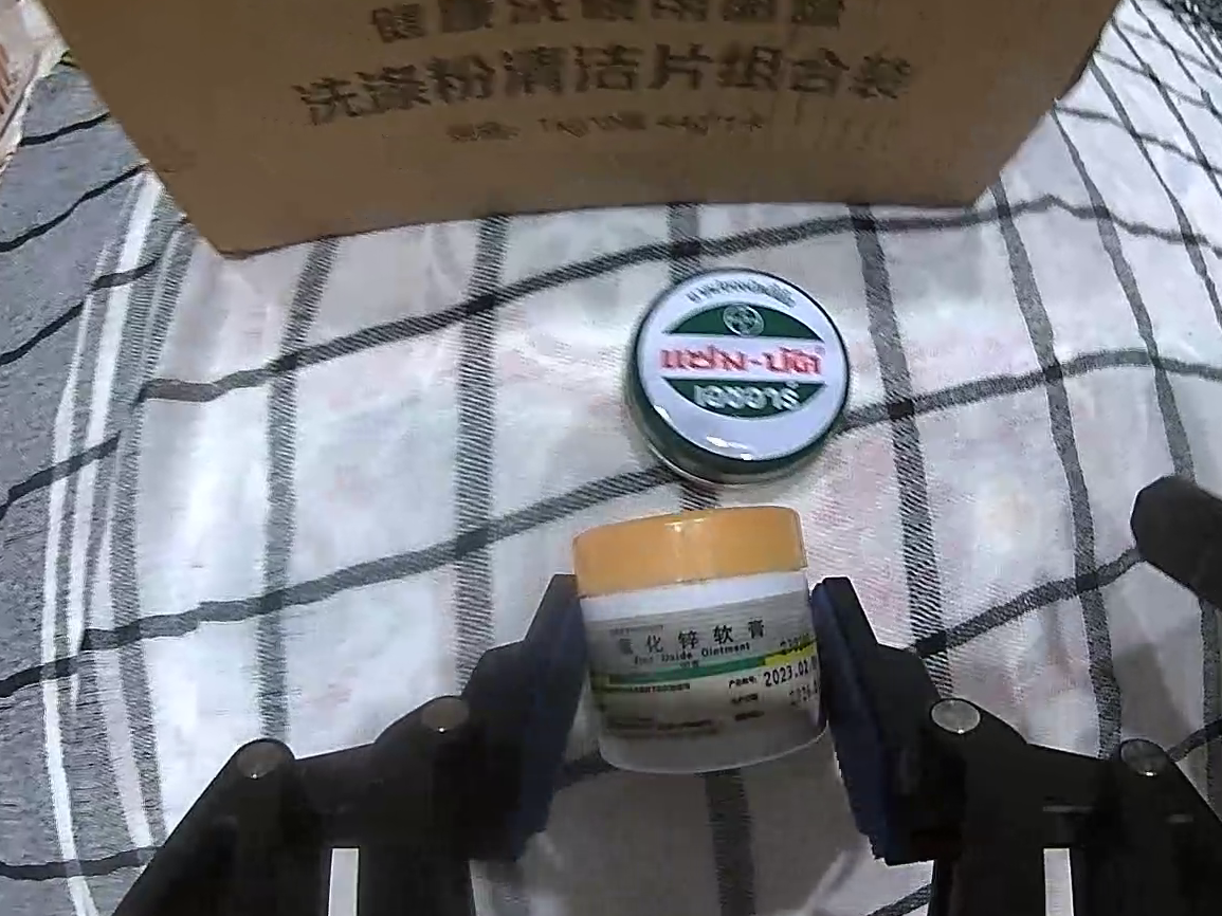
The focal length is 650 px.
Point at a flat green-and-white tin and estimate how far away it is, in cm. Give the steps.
Location: (742, 373)
Endpoints: (636, 412), (839, 335)
Apparent size = sqrt((839 - 636)^2 + (412 - 335)^2) = 217 px
True size: about 4.7 cm
Distance = focal length * true size / apparent size = 650 * 4.7 / 217 = 14.1 cm
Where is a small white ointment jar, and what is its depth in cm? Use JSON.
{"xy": [703, 654], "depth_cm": 9.1}
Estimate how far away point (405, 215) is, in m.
0.152
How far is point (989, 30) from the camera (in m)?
0.108
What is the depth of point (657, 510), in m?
0.141
